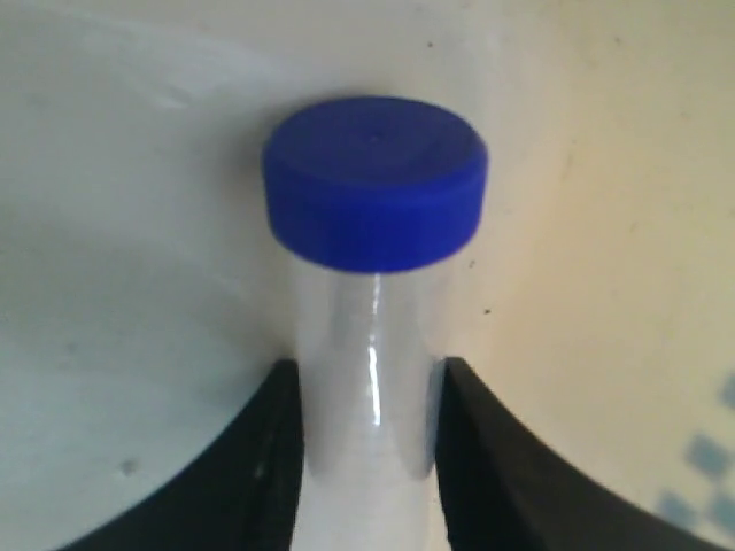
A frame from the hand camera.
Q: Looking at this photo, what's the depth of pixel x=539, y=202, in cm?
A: 13.1 cm.
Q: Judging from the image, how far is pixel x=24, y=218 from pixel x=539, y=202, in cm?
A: 10.2 cm.
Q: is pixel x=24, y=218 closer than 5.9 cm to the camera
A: No.
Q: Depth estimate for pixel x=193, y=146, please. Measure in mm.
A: 89 mm.
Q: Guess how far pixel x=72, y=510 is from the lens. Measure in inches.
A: 4.2 in.
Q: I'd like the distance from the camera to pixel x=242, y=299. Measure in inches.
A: 4.2 in.
